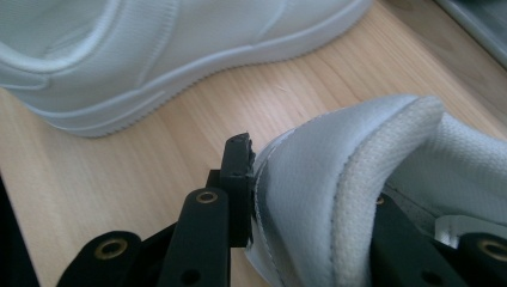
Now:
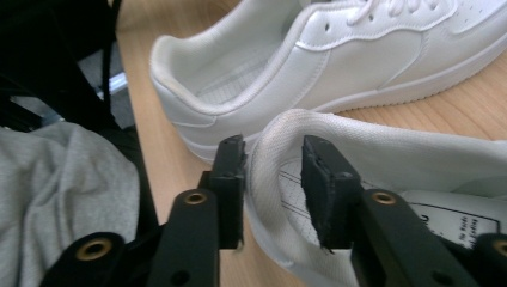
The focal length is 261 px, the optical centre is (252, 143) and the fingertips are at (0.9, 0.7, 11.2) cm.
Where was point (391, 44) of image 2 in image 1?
out of view
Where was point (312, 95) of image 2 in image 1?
[174, 49]
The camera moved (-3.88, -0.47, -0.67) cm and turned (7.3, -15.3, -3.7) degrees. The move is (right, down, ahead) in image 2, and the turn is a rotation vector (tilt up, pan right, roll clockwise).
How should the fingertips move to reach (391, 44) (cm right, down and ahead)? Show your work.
Same point in image 1: out of view, so can't triangulate
Depth: about 15.7 cm
Right of the camera = (x - centre x) * depth / focal length = (391 - 252) * 15.7 / 261 = 8.4 cm
Down from the camera = (y - centre y) * depth / focal length = (44 - 143) * 15.7 / 261 = -6.0 cm
From the fingertips = (right, down, depth) - fingertips = (8.4, -6.0, 15.7) - (0.9, 0.7, 11.2) = (7.5, -6.7, 4.5) cm
Between the fingers? no
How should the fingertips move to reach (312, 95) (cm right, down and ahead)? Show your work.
Same point in image 1: (174, 49)
Lens distortion: small
With the camera's turn undone = (174, 49) rotated by (-7.3, 15.3, 3.7) degrees = (252, 86)
Disparity in x = 252 - 312 = -60 px
Pixels from centre = 252 - 252 = 0 px
Depth = (focal length * move right - pixels from centre * move ahead) / disparity = (261 * (-3.88) - 0 * (-0.67)) / (-60) = (-1012.68 - 0) / (-60) = -1012.68 / (-60) = 16.9 cm
Right of the camera = (x - centre x) * depth / focal length = (312 - 252) * 16.9 / 261 = 3.9 cm
Down from the camera = (y - centre y) * depth / focal length = (95 - 143) * 16.9 / 261 = -3.1 cm
From the fingertips = (right, down, depth) - fingertips = (3.9, -3.1, 16.9) - (0.9, 0.7, 11.2) = (3.0, -3.8, 5.7) cm
Between the fingers? no
